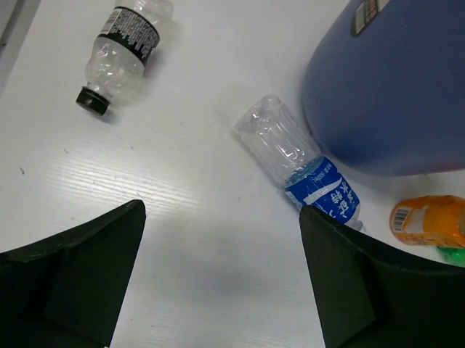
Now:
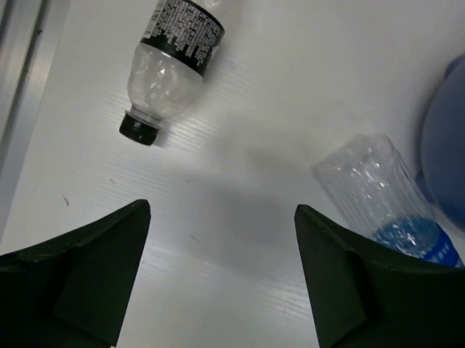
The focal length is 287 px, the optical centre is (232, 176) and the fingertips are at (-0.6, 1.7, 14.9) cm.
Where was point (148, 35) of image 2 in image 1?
[106, 32]
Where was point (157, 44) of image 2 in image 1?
[114, 37]
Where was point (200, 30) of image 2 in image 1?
[145, 34]
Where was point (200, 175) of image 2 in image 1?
[142, 143]
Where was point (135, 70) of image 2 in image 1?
[95, 54]
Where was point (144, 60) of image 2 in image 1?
[103, 47]
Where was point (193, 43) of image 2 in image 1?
[140, 42]
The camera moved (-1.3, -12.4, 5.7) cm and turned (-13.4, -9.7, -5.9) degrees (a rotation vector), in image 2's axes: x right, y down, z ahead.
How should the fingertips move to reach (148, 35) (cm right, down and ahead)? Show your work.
In image 1: (106, 32)
Lens distortion: small
With the camera's turn undone = (106, 32) rotated by (13.4, 9.7, 5.9) degrees = (165, -65)
Parallax in y = -65 - 35 = -100 px
Pixels from centre = -65 - 176 = -241 px
Depth = (focal length * move down - pixels from centre * move ahead) / parallax = (287 * (-12.4) - (-241) * 5.7) / (-100) = (-3558.8 - (-1373.7)) / (-100) = -2185.1 / (-100) = 21.9 cm
Right of the camera: about -6.5 cm
Down from the camera: about -10.9 cm
From the fingertips = (right, down, depth) - fingertips = (-6.5, -10.9, 21.9) - (-0.6, 1.7, 14.9) = (-5.9, -12.6, 7.0) cm
Is that point where the fingertips would close? no
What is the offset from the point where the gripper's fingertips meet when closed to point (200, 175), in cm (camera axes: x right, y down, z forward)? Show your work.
In image 1: (142, 143)
Lens distortion: small
With the camera's turn undone = (142, 143) rotated by (13.4, 9.7, 5.9) degrees = (197, 67)
Parallax in y = 67 - 175 = -108 px
Pixels from centre = 67 - 176 = -109 px
Depth = (focal length * move down - pixels from centre * move ahead) / parallax = (287 * (-12.4) - (-109) * 5.7) / (-108) = (-3558.8 - (-621.3)) / (-108) = -2937.5 / (-108) = 27.2 cm
Right of the camera = (x - centre x) * depth / focal length = (200 - 232) * 27.2 / 287 = -3.0 cm
Down from the camera = (y - centre y) * depth / focal length = (175 - 176) * 27.2 / 287 = -0.1 cm
From the fingertips = (right, down, depth) - fingertips = (-3.0, -0.1, 27.2) - (-0.6, 1.7, 14.9) = (-2.4, -1.8, 12.3) cm
Is that point where the fingertips would close? no
